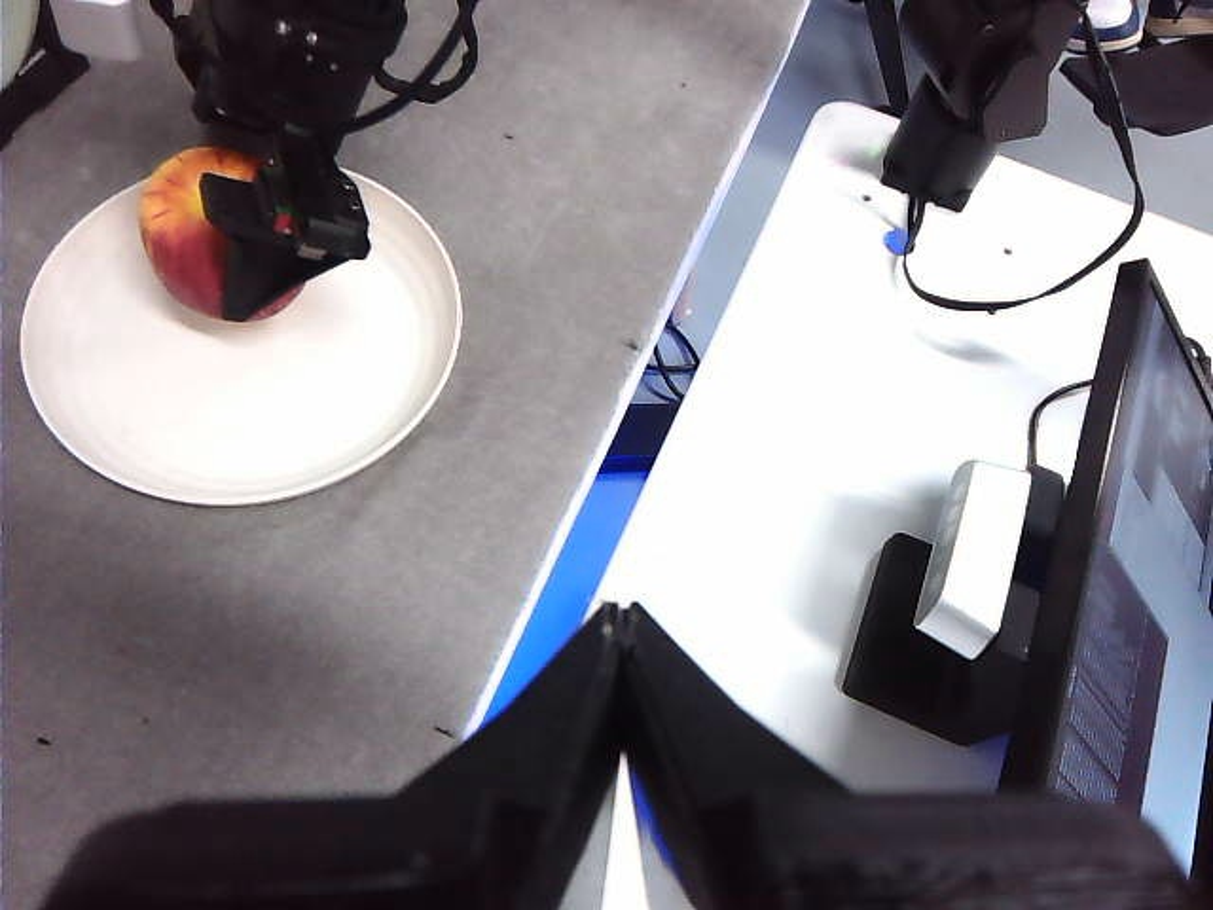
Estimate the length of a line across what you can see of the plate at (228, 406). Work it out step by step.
Real size ≈ 21.3 cm
Opposite edges: (29, 293), (450, 373)
Size in the image = √((450 − 29)² + (373 − 293)²) = 429 px
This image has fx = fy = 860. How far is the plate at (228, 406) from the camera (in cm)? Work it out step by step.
Distance from the camera = focal length × real size / size in the image = 860 × 21.3 / 429 = 42.7 cm
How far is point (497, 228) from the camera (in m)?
0.504
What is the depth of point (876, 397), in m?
0.498
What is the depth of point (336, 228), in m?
0.382
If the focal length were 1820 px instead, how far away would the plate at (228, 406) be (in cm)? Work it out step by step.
Distance from the camera = focal length × real size / size in the image = 1820 × 21.3 / 429 = 90.4 cm
